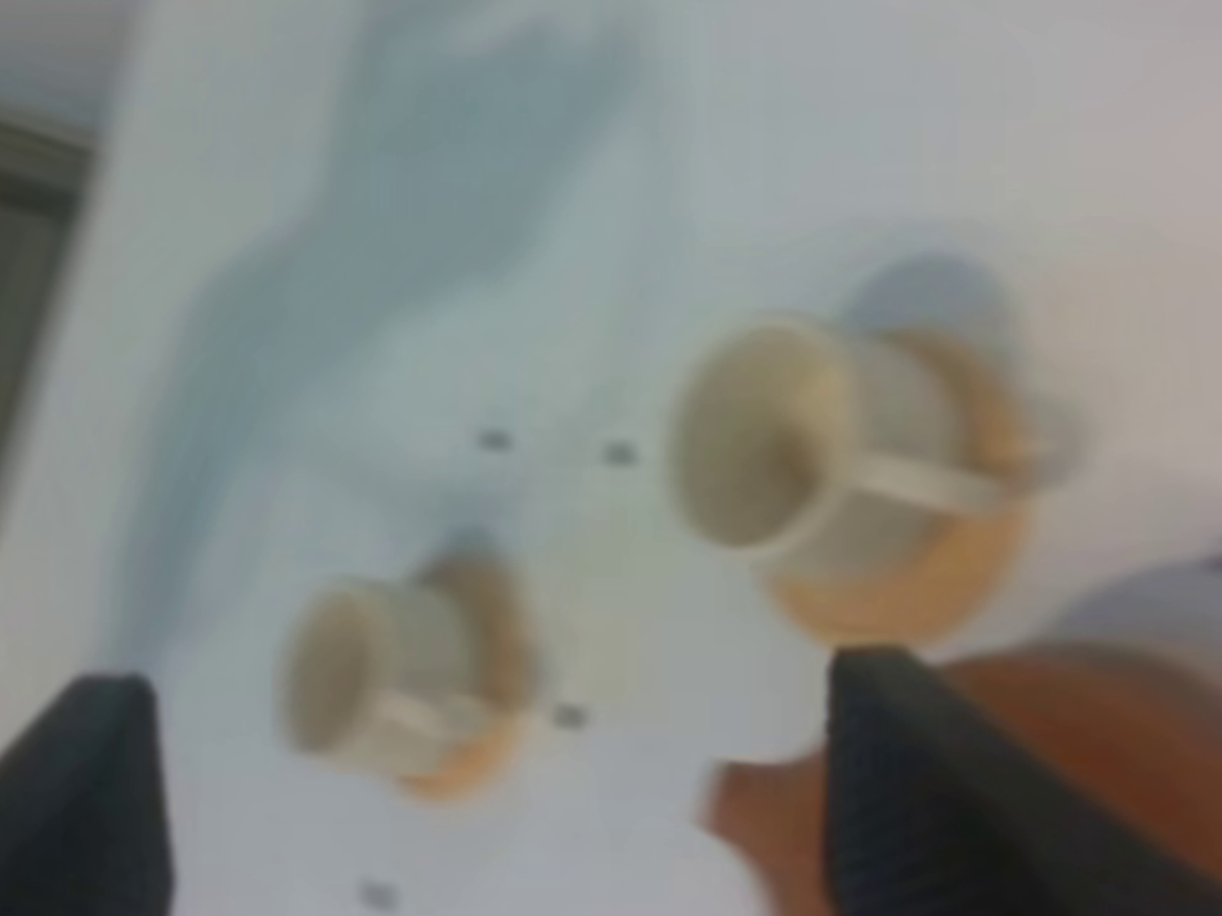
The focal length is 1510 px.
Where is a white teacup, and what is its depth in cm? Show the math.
Position in the image: (864, 446)
Edges: (690, 516), (941, 383)
Size in pixels = sqrt((941 - 690)^2 + (516 - 383)^2) = 284 px
Actual size: about 5.9 cm
Depth = focal length * actual size / size in pixels = 1510 * 5.9 / 284 = 31.4 cm
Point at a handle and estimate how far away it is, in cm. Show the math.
Position in the image: (932, 486)
Edges: (860, 472), (1004, 502)
Size in pixels = sqrt((1004 - 860)^2 + (502 - 472)^2) = 147 px
Actual size: about 2.9 cm
Depth = focal length * actual size / size in pixels = 1510 * 2.9 / 147 = 29.8 cm
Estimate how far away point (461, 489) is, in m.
0.462
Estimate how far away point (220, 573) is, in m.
0.565
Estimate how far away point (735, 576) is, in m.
0.368
